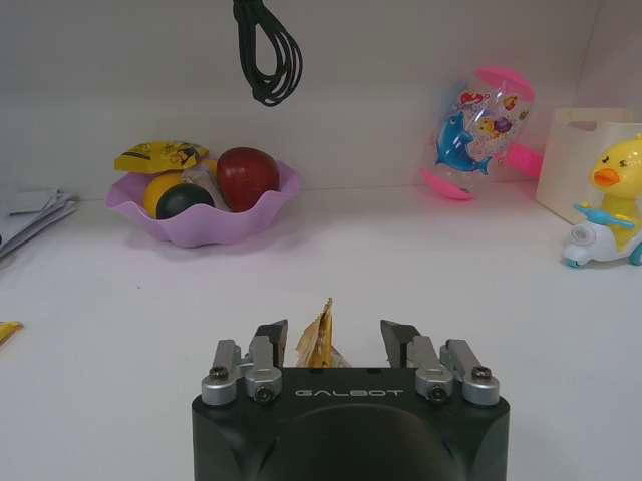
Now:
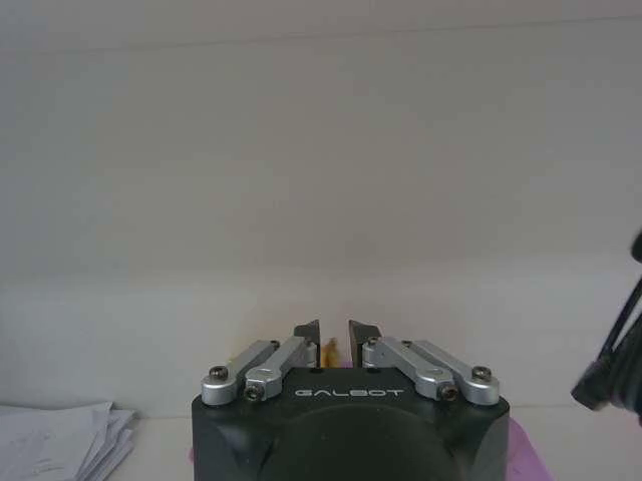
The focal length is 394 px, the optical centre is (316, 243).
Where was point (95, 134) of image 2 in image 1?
out of view
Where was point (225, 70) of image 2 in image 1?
out of view
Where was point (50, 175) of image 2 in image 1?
out of view
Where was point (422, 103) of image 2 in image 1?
out of view
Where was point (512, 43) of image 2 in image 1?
out of view
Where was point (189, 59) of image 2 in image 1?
out of view
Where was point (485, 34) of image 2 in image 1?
out of view
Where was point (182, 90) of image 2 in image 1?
out of view
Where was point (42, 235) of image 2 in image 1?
out of view
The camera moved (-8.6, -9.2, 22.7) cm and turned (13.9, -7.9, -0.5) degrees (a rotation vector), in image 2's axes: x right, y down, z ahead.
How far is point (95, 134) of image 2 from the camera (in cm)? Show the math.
Same point in image 1: out of view, so can't triangulate
Depth by eye: about 35.7 cm
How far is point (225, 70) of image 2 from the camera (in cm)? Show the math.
Same point in image 1: out of view, so can't triangulate
Depth by eye: about 34.1 cm
